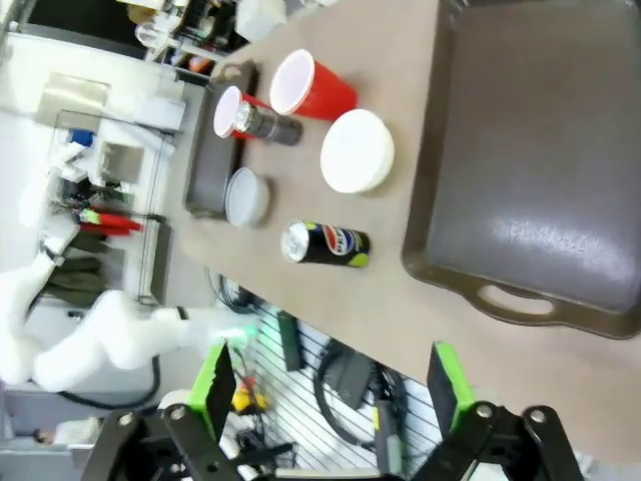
Input: Would you mind estimating how wide the black can at (314, 243) is in cm? Format: JSON
Output: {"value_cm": 4.6}
Input: Hey, which is nearer the camera, the red cup at (305, 89) or the white bowl at (247, 190)? Format: JSON
Output: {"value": "red cup"}
Input: Can you estimate how long the black can at (314, 243) is in cm? Format: JSON
Output: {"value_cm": 12.2}
Input: distance from camera to the black can at (314, 243) in cm? Format: JSON
Output: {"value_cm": 42.8}
